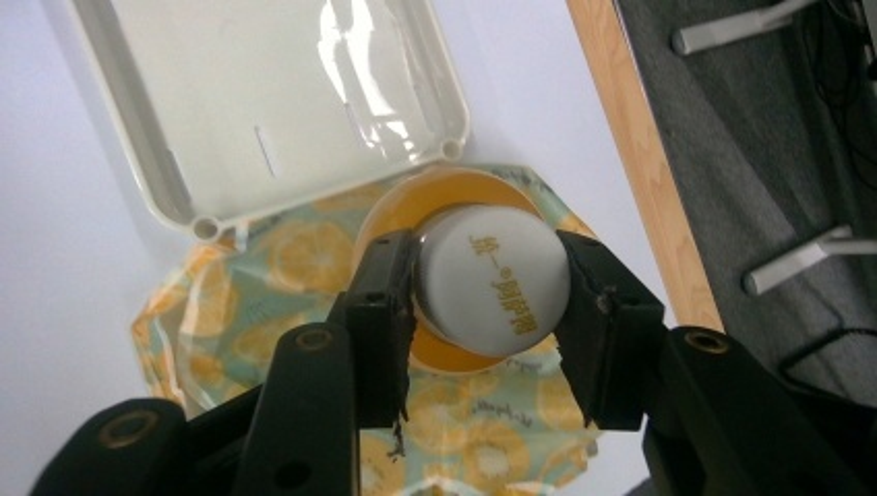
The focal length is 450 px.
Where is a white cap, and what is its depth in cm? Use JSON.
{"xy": [491, 271], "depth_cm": 9.1}
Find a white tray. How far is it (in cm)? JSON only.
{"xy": [284, 98], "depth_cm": 30.3}
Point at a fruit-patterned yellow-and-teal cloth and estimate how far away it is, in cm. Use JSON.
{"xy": [497, 439], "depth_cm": 26.6}
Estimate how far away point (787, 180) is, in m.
1.370
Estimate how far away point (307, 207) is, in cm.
26.7
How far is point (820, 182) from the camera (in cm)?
142.4
